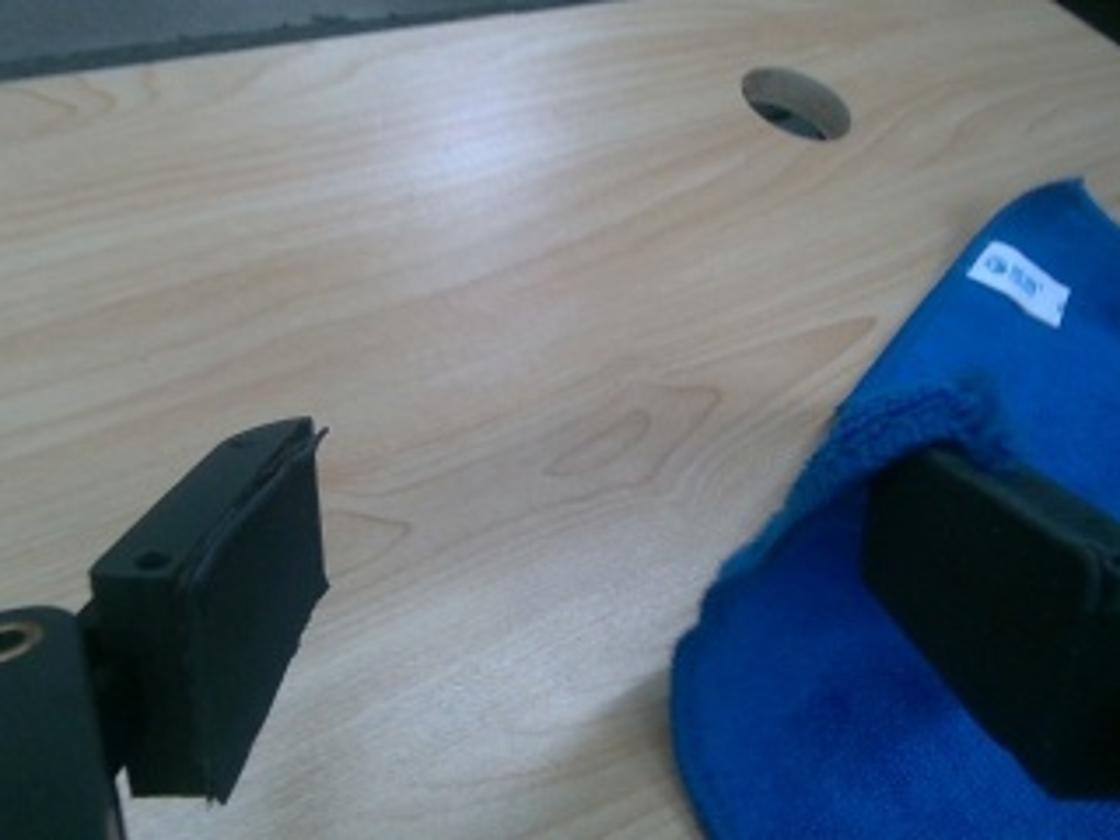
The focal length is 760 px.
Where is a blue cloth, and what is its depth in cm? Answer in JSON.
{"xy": [1030, 435], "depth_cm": 23.0}
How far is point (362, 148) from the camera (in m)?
0.248
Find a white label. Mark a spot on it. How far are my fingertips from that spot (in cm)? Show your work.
Where the fingertips would meet: pixel (580, 463), depth ~ 11.2 cm
White label: pixel (1023, 278), depth ~ 26.8 cm
Ahead = object depth - fingertip depth = 26.8 - 11.2 = 15.6 cm
Right of the fingertips ~ 17.3 cm
Down from the fingertips ~ -5.7 cm
Distance = sqrt(ahead**2 + right**2 + down**2) = sqrt(15.6**2 + 17.3**2 + (-5.7)**2) = 24.0 cm
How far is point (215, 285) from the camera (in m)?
0.205
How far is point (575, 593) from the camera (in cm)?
17.7
